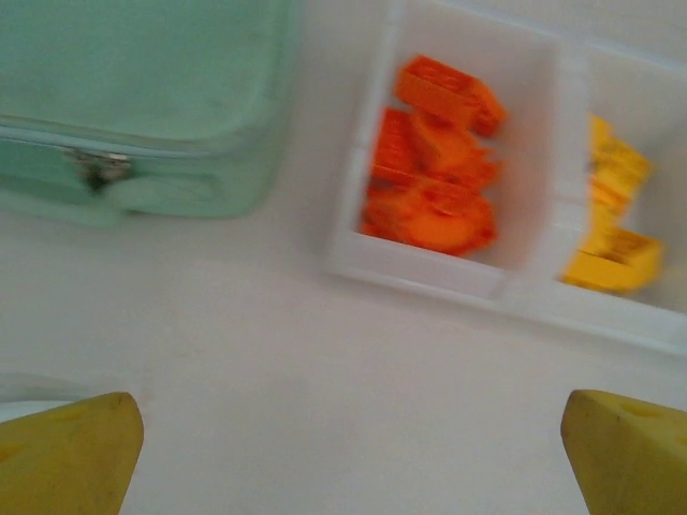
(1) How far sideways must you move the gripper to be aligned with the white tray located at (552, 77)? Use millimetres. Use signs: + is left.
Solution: -127
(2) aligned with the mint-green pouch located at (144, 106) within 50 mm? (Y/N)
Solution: N
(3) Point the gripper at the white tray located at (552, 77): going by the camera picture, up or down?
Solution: up
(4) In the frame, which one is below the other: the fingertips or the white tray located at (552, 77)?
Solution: the fingertips
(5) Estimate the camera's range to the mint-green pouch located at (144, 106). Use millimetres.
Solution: 199
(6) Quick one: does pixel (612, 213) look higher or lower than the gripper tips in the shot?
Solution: higher
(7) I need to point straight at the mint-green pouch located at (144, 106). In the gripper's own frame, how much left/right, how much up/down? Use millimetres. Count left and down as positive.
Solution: [97, -50]
